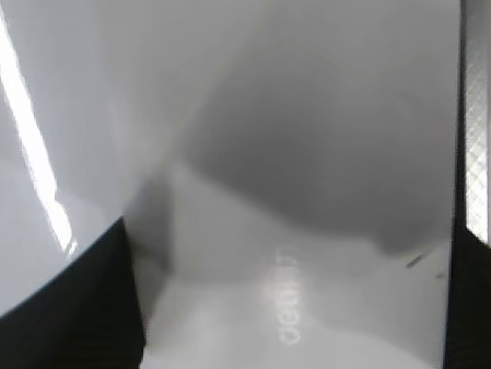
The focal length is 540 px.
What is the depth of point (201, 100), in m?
0.09
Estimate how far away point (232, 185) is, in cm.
9.5
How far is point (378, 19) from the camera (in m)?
0.09
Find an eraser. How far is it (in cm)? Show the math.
Location: (292, 112)
Endpoints: (158, 165), (454, 165)
Size in the image = 454 - 158 = 296 px
Actual size: about 5.2 cm
Distance from the camera = focal length * actual size / size in the image = 540 * 5.2 / 296 = 9.5 cm
